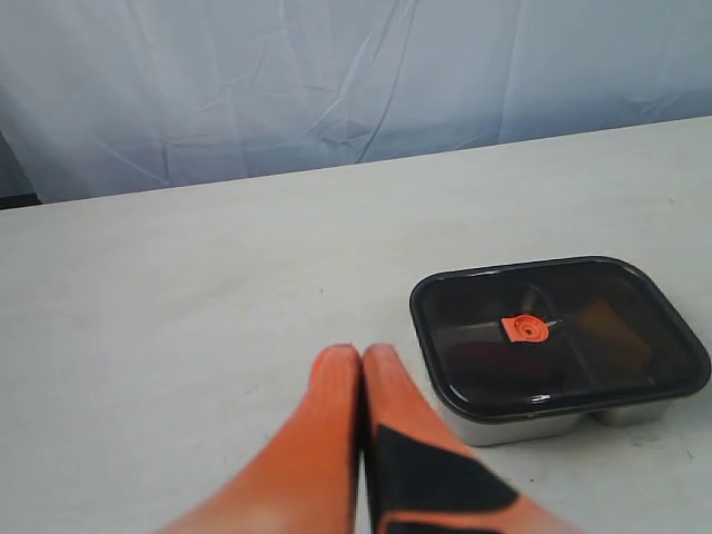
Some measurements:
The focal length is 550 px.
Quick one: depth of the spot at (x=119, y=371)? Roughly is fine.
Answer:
0.52 meters.
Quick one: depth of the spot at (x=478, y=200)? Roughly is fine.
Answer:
0.70 meters.
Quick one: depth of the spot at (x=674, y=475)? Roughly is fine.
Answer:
0.43 meters.
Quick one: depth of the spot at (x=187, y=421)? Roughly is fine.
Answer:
0.48 meters.
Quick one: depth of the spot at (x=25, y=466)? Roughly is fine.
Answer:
0.45 meters.
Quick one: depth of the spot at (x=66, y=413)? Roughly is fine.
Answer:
0.49 meters.
